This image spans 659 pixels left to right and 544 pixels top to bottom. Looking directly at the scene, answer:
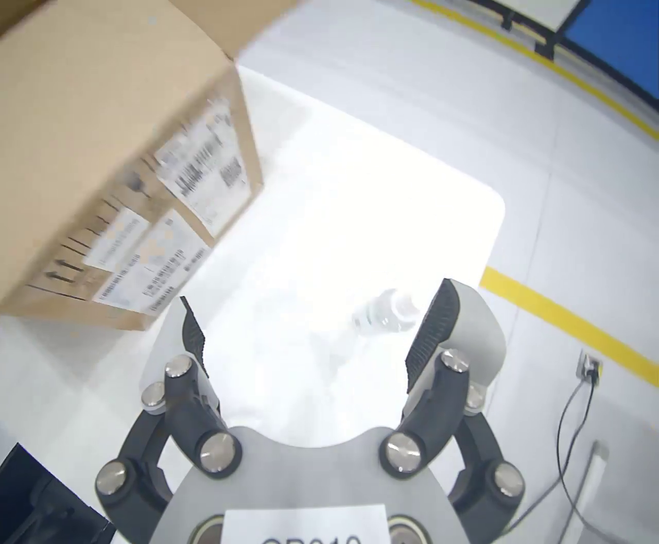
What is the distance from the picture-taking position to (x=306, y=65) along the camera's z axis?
46.83 inches

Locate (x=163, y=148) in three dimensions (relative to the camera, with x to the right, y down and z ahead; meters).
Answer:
(-0.120, -0.098, 0.183)

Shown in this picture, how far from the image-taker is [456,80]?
4.036 feet

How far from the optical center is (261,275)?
301mm

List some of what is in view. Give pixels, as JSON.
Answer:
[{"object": "clear bottle", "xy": [383, 316]}]

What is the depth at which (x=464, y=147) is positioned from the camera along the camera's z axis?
1112mm

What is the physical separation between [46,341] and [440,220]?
507 millimetres

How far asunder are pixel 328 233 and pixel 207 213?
0.470 ft

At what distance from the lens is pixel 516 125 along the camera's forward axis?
117.1cm

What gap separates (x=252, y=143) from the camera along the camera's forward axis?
270 millimetres

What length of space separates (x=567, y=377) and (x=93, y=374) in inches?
54.42

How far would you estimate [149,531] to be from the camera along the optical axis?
0.054m

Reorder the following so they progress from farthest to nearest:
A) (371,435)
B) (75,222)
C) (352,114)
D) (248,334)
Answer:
(352,114) > (248,334) > (75,222) > (371,435)

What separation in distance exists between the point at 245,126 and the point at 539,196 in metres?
1.378

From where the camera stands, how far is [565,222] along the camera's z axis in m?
1.048

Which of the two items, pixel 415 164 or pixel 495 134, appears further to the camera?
pixel 495 134

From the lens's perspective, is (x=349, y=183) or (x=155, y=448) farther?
(x=349, y=183)

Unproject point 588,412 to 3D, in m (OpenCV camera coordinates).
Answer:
(1.028, 0.517, 0.865)
